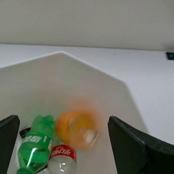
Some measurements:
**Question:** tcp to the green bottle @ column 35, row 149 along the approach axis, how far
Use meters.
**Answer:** 0.037 m

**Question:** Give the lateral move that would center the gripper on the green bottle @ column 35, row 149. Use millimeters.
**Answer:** 55 mm left

